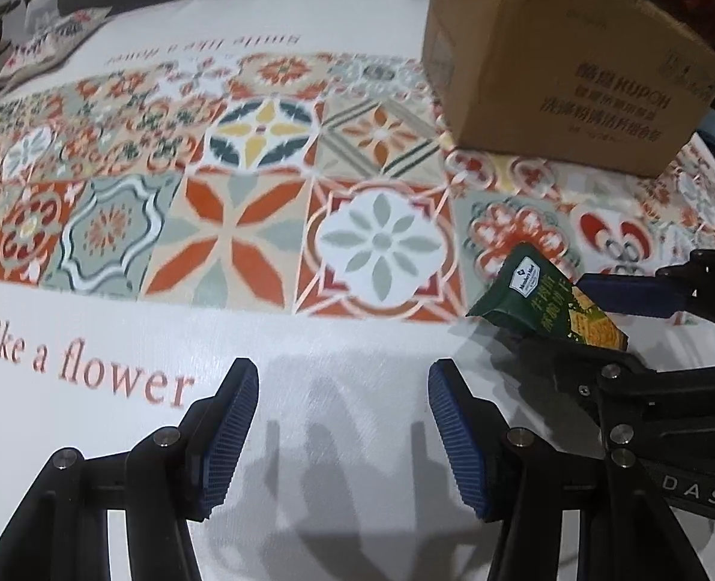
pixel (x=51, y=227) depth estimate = 21 cm
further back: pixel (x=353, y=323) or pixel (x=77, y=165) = Pixel (x=77, y=165)
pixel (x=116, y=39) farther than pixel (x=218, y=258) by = 18 cm
